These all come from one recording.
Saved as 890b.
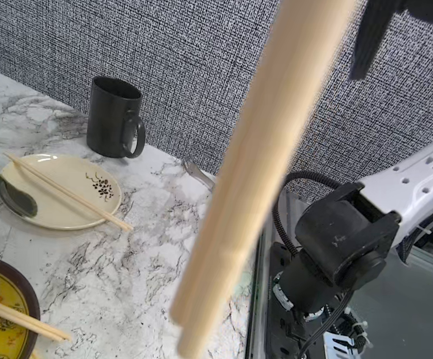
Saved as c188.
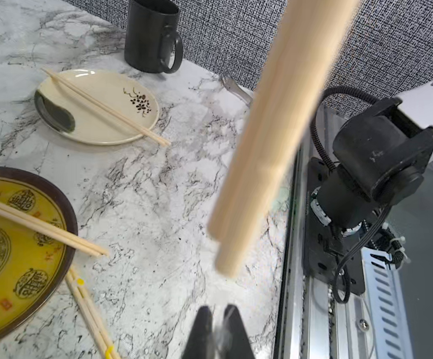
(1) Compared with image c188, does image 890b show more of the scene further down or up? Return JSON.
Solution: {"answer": "up"}
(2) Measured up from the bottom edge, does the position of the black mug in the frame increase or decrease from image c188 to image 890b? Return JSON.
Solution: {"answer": "decrease"}
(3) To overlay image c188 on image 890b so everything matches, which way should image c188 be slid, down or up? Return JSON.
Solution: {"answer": "down"}
